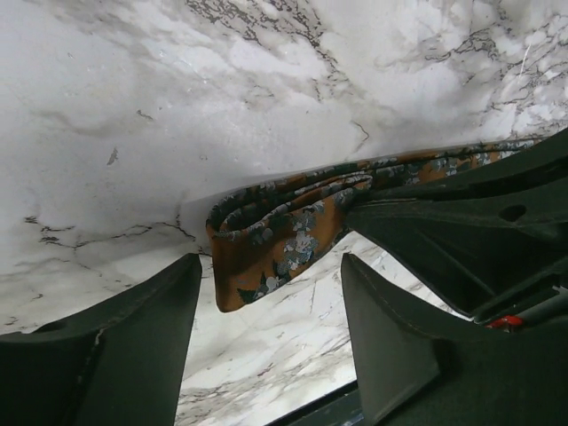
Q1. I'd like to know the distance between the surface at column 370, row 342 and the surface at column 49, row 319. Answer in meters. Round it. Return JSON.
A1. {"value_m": 0.13}

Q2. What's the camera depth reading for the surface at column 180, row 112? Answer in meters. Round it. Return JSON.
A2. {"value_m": 0.13}

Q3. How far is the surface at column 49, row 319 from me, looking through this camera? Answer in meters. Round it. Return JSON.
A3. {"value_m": 0.14}

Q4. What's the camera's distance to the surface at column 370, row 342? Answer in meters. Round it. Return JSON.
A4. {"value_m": 0.10}

